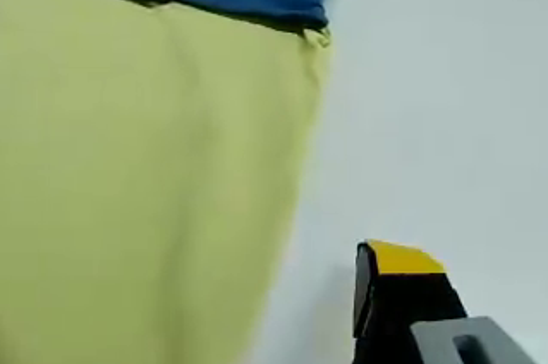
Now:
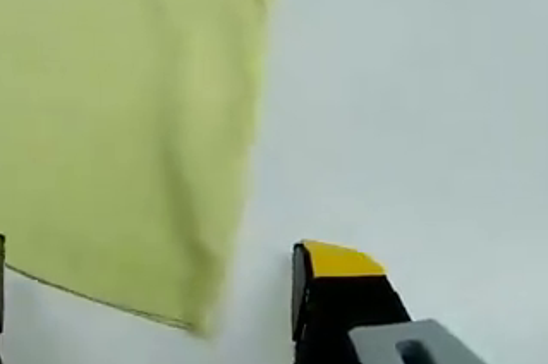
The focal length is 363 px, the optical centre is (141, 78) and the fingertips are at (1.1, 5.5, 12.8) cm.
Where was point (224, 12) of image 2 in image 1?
[271, 81]
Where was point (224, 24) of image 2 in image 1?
[269, 96]
